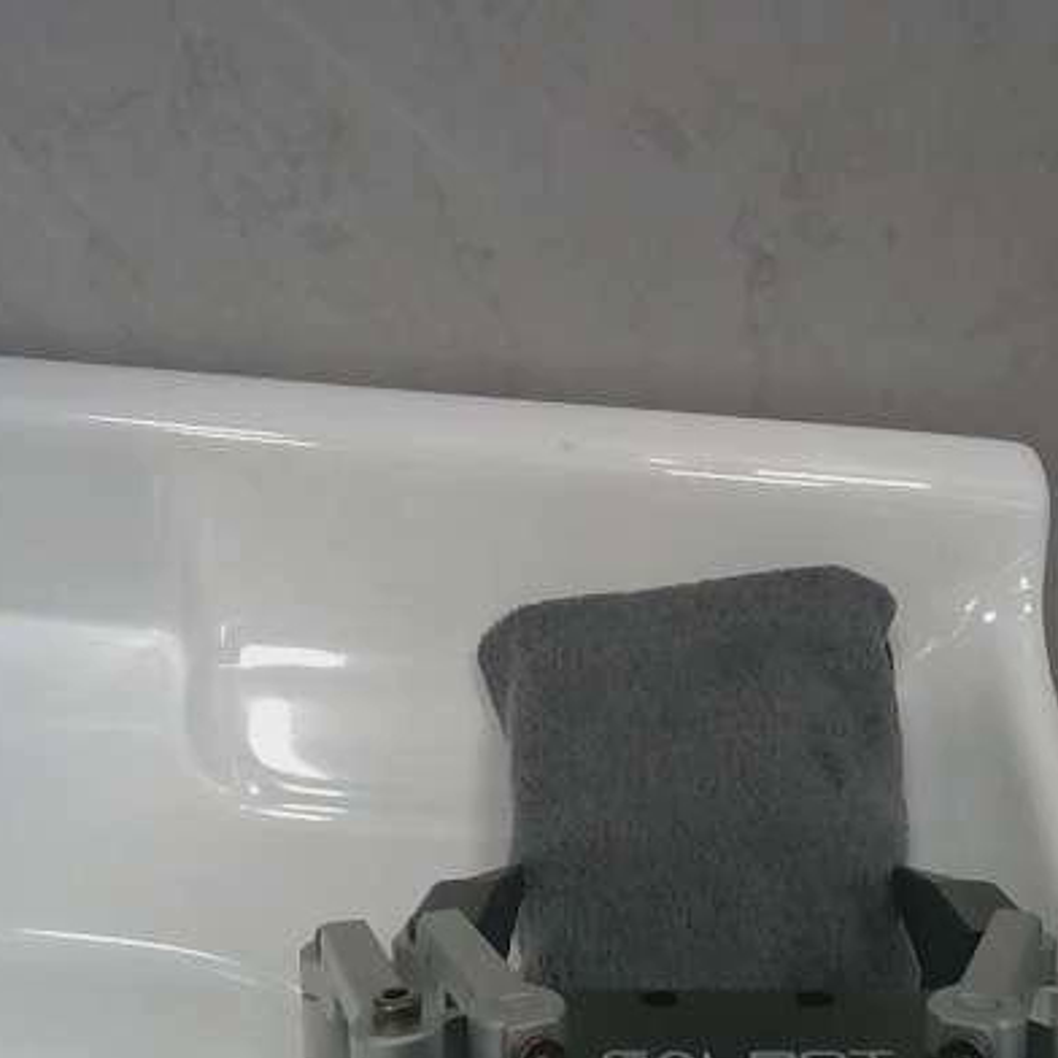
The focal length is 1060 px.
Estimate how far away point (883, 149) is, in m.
0.229
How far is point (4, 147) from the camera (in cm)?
22.2
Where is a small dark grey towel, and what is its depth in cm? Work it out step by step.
Pixel: (705, 730)
Endpoints: (514, 799), (899, 774)
Size in the image = √((899 − 514)² + (799 − 774)²) = 386 px
Actual size ≈ 8.6 cm
Depth = focal length × actual size / size in the image = 1060 × 8.6 / 386 = 23.6 cm
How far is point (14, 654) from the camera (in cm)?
28.3
